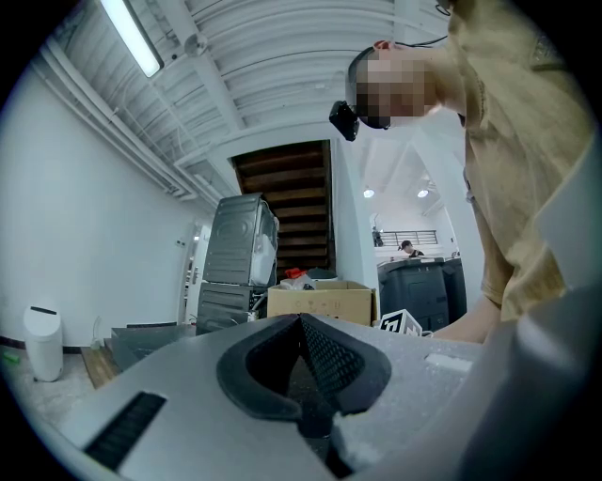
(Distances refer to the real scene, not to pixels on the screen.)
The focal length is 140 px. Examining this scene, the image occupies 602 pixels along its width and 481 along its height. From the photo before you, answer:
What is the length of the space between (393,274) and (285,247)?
2033 mm

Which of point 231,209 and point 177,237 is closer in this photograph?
point 231,209

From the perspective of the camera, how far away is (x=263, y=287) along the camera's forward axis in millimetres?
1180

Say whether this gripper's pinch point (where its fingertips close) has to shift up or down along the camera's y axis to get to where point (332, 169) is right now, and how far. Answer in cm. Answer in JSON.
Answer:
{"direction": "up", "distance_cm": 95.9}

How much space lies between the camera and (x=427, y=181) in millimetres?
3053

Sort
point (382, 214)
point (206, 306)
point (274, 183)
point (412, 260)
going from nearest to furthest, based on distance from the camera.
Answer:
point (412, 260) → point (206, 306) → point (274, 183) → point (382, 214)

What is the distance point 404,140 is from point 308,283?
1845 mm

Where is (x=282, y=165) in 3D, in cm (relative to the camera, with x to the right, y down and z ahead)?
(-24.2, -101.1, 177.1)

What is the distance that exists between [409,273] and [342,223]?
0.87m

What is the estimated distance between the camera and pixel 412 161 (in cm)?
256.6

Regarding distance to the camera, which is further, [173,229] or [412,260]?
[173,229]

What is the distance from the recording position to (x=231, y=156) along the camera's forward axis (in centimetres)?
154.8

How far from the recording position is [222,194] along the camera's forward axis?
2.31m

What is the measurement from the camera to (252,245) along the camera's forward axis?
111.3cm

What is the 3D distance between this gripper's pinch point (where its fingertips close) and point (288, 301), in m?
0.61

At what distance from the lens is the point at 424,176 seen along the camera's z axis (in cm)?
288.6

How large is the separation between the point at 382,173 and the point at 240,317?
405.5cm

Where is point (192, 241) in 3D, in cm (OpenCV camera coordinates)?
(-212.5, 2.1, 239.8)

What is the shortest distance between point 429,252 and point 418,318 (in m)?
5.24

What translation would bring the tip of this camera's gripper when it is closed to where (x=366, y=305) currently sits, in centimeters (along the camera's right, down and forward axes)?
(30.0, 25.3, 49.0)

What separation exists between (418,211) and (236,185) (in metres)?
5.80

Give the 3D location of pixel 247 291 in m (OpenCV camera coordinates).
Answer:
(-0.393, 0.380, 0.990)

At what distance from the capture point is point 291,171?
183.9 centimetres

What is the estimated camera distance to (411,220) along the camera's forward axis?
175.20 inches

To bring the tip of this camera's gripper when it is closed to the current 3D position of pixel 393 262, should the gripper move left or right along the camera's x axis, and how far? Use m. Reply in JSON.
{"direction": "right", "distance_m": 0.710}

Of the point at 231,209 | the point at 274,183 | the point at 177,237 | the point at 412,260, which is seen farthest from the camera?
the point at 177,237

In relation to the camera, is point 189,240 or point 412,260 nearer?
point 412,260
